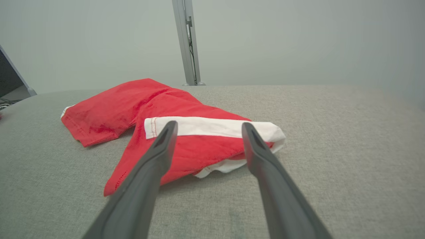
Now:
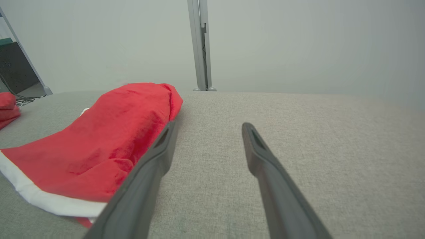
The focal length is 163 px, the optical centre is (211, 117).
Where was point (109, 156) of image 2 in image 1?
moved
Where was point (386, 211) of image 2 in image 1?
[366, 195]
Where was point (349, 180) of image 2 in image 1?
[330, 166]
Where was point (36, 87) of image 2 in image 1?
[19, 90]
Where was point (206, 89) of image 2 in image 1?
[195, 83]
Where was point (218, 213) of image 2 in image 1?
[200, 205]
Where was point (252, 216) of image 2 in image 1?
[234, 206]
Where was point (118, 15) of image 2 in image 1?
[100, 10]
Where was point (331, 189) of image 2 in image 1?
[312, 175]
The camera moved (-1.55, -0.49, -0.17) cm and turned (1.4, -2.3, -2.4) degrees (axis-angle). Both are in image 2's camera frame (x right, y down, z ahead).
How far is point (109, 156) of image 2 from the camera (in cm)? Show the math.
In image 1: it moved, so can't triangulate
Depth by eye ≈ 17.7 cm
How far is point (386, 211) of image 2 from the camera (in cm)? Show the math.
In image 1: (366, 195)
Lens distortion: too large to triangulate
Depth by eye ≈ 15.3 cm
